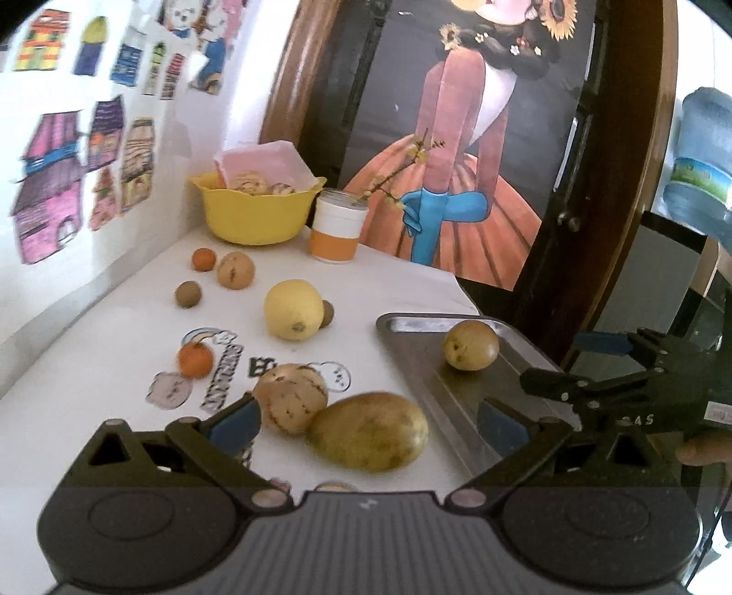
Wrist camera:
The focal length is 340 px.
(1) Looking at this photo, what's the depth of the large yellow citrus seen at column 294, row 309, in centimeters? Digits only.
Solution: 28.9
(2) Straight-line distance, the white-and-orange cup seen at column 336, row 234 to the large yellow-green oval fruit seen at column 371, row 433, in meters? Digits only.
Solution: 0.375
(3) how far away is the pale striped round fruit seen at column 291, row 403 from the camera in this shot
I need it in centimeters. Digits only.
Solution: 19.4
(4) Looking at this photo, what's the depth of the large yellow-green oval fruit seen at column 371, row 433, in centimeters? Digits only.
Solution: 18.2
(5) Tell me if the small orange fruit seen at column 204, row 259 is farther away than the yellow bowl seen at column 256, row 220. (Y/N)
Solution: N.
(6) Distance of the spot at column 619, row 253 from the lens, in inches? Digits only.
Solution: 27.7
